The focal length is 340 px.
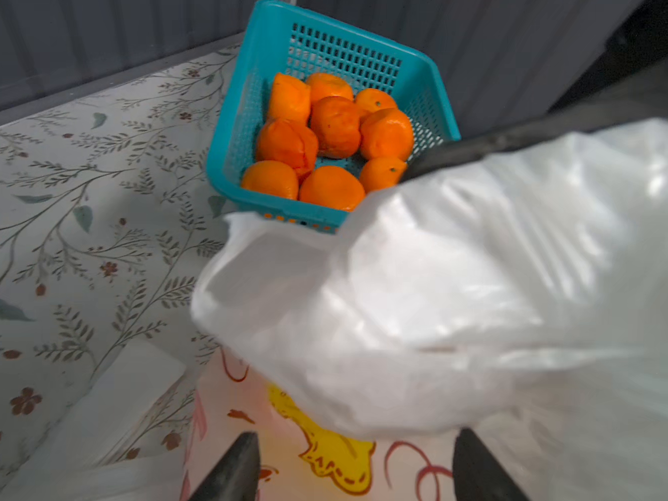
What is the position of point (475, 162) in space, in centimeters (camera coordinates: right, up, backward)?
(2.6, 1.5, -5.9)

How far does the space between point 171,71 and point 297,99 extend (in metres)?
0.20

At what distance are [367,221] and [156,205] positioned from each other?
0.36 m

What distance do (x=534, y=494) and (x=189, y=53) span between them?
0.62m

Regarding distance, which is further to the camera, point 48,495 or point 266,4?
point 266,4

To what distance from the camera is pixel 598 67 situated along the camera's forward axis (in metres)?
0.10

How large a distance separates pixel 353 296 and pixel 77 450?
10.56 inches

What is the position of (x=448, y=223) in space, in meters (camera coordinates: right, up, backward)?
(0.020, 0.004, -0.057)

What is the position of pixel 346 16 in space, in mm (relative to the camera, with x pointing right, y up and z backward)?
(25, 390, -609)

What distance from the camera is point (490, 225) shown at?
55 mm

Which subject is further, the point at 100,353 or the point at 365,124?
the point at 365,124

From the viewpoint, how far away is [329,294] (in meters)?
0.06

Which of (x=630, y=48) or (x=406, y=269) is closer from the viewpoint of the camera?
(x=406, y=269)

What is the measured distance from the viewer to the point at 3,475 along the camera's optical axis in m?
0.22

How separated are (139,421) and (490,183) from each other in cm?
28.6

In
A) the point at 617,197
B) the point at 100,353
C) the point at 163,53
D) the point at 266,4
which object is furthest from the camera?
the point at 163,53

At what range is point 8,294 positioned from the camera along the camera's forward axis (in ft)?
0.92

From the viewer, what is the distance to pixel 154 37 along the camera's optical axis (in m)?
0.50

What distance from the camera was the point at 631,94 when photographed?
2.47 inches

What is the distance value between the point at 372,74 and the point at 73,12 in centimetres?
37.2

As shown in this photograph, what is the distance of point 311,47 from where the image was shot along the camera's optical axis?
19.39 inches

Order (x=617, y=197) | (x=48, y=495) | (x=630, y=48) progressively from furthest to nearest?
(x=48, y=495) → (x=630, y=48) → (x=617, y=197)

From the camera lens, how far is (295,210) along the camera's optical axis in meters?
0.27
